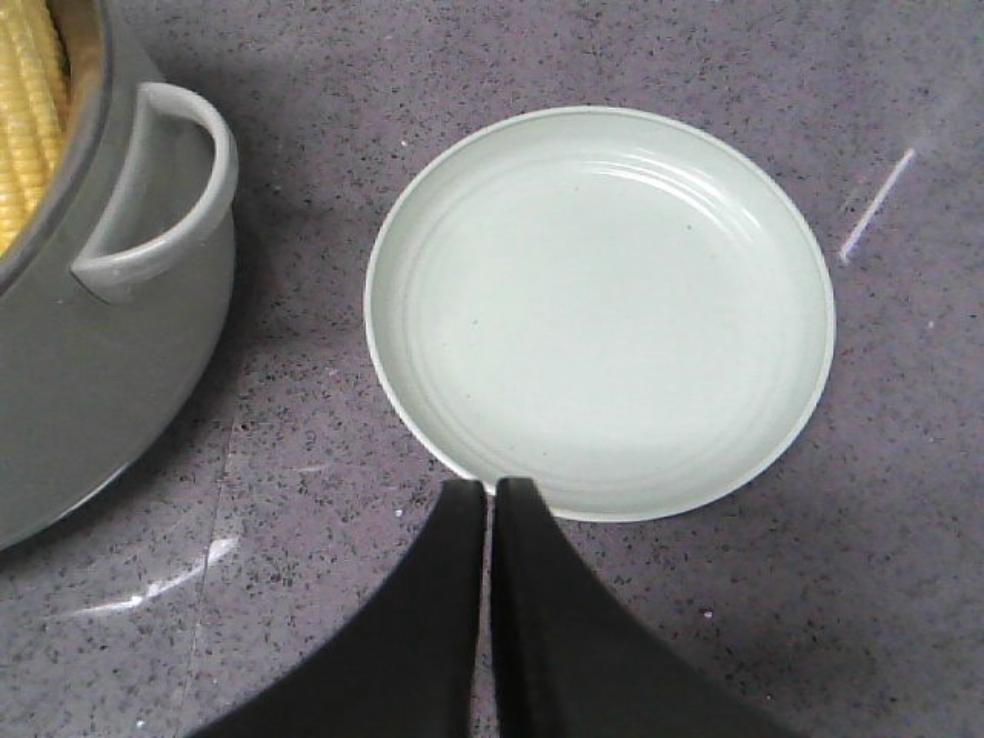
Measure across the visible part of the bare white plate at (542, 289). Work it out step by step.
Actual size ≈ 19.3 cm
Opposite edges: (381, 230), (820, 392)
Apparent size = √((820 − 381)² + (392 − 230)²) = 468 px
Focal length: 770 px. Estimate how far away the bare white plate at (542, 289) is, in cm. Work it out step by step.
Distance from the camera = focal length × actual size ÷ apparent size = 770 × 19.3 ÷ 468 = 31.8 cm
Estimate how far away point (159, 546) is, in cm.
31.1
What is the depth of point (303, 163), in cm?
38.9
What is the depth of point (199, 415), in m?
0.33
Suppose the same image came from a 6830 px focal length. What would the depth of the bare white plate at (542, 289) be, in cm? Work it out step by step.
Distance from the camera = focal length × actual size ÷ apparent size = 6830 × 19.3 ÷ 468 = 281.7 cm
